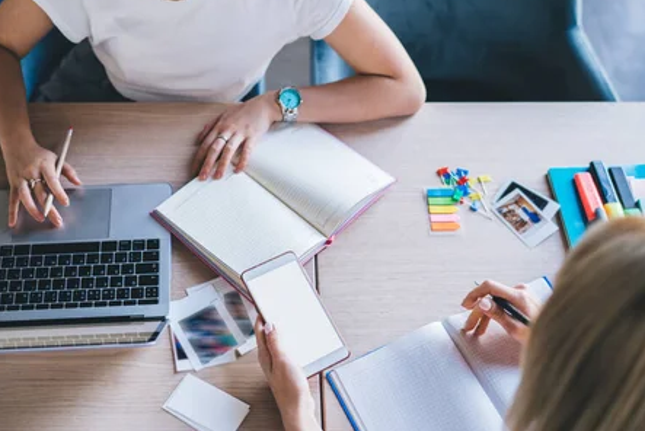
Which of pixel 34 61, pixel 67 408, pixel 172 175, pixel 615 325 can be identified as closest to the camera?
pixel 615 325

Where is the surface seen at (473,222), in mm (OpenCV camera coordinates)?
(270, 11, 1307)

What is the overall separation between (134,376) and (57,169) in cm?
42

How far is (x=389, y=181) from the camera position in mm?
1328

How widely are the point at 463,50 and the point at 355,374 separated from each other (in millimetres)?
985

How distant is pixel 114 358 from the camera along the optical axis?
112cm

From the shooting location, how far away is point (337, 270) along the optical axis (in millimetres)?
1233

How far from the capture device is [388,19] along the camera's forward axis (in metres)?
1.77

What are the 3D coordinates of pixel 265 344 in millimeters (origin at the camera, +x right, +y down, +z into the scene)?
(-86, 195, 1102)

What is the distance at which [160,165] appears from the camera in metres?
1.34

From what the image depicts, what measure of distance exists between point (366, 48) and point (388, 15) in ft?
1.28

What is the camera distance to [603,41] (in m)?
2.68

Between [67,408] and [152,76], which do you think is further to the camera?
[152,76]

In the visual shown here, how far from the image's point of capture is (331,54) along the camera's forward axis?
1.70m

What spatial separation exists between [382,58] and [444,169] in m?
0.25

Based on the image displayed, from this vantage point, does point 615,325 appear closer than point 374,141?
Yes

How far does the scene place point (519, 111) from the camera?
4.82 ft

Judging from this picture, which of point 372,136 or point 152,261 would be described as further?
point 372,136

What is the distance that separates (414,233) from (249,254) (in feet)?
0.97

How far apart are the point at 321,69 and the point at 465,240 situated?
0.60 m

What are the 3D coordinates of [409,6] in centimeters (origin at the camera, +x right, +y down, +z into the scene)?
(21, -51, 175)

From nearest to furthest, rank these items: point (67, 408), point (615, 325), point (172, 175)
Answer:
point (615, 325), point (67, 408), point (172, 175)

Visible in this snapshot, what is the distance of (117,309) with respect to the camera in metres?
1.14
